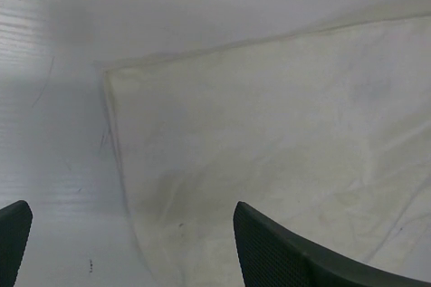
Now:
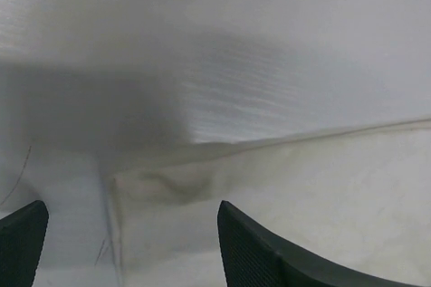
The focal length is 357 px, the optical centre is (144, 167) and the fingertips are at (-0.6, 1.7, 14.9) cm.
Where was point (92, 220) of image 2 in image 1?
[96, 114]
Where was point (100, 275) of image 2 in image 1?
[104, 161]
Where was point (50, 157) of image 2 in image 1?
[65, 67]
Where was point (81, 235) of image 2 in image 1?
[89, 126]
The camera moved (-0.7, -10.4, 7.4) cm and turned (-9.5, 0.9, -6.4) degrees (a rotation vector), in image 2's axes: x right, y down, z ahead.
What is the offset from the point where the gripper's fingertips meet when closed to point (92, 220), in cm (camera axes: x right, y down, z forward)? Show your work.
Match in image 1: (96, 114)
Lens distortion: small
Corrected for the turn = (96, 114) rotated by (9.5, -0.9, 6.4) degrees = (98, 46)
Parallax in y = 46 − 220 = -174 px
Pixels from centre = 46 − 167 = -121 px
Depth = (focal length × move down − pixels from centre × move ahead) / parallax = (357 × (-10.4) − (-121) × 7.4) / (-174) = (-3712.8 − (-895.4)) / (-174) = -2817.4 / (-174) = 16.2 cm
Right of the camera = (x − centre x) × depth / focal length = (92 − 144) × 16.2 / 357 = -2.4 cm
Down from the camera = (y − centre y) × depth / focal length = (220 − 167) × 16.2 / 357 = 2.4 cm
From the fingertips = (right, down, depth) − fingertips = (-2.4, 2.4, 16.2) − (-0.6, 1.7, 14.9) = (-1.8, 0.7, 1.3) cm
Would closing now pinch that exact spot? maybe
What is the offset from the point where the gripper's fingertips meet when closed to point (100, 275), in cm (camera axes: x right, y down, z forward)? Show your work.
Match in image 1: (104, 161)
Lens distortion: small
Corrected for the turn = (104, 161) rotated by (9.5, -0.9, 6.4) degrees = (102, 96)
Parallax in y = 96 − 275 = -179 px
Pixels from centre = 96 − 167 = -71 px
Depth = (focal length × move down − pixels from centre × move ahead) / parallax = (357 × (-10.4) − (-71) × 7.4) / (-179) = (-3712.8 − (-525.4)) / (-179) = -3187.4 / (-179) = 17.8 cm
Right of the camera = (x − centre x) × depth / focal length = (100 − 144) × 17.8 / 357 = -2.2 cm
Down from the camera = (y − centre y) × depth / focal length = (275 − 167) × 17.8 / 357 = 5.4 cm
From the fingertips = (right, down, depth) − fingertips = (-2.2, 5.4, 17.8) − (-0.6, 1.7, 14.9) = (-1.6, 3.7, 2.9) cm
Would closing now pinch that exact spot? no
